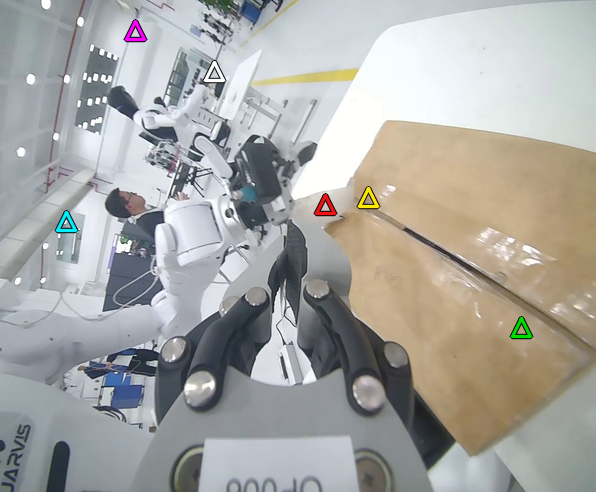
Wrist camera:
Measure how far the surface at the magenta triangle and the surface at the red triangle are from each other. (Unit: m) ~7.66 meters
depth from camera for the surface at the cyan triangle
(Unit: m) ~5.25 meters
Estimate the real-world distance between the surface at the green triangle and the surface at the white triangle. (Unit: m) ~7.47 meters
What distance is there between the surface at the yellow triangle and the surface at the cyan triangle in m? ~7.40 meters
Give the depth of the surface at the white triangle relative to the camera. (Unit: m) ~5.73 meters
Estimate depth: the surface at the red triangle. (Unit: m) ~0.34 meters
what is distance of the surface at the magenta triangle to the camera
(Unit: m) ~4.90 meters
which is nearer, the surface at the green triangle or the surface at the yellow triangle the surface at the green triangle
